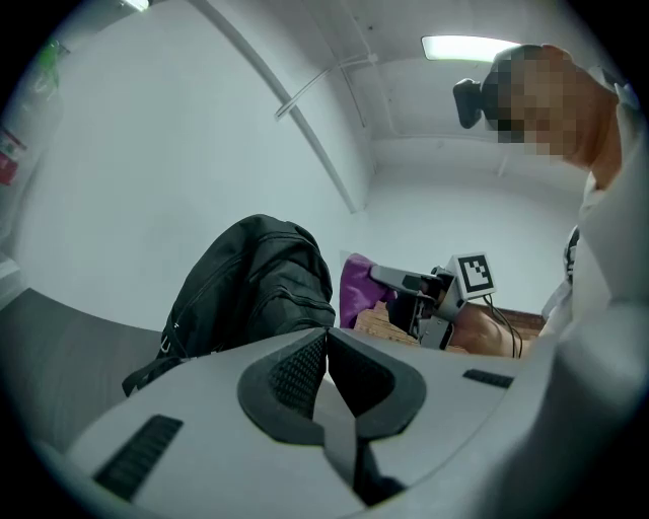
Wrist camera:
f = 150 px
Which object lies further away from the lens, the point at column 309, row 207 or the point at column 437, row 141?
a) the point at column 437, row 141 b) the point at column 309, row 207
a
I'm trying to figure out how much farther back the point at column 338, row 237 is than the point at column 432, row 346. Any idea?
a) 83 centimeters b) 50 centimeters c) 140 centimeters d) 30 centimeters
c
From this vantage point, how far off is the point at column 332, row 125?
a) 107 centimeters b) 227 centimeters
a
what is distance of the point at column 403, row 245 to the camera
a) 153 centimeters b) 222 centimeters
a
Tell me how far into the scene the point at column 282, row 164 sits, measured from the camera.
a) 84 centimeters b) 56 centimeters c) 125 centimeters
a
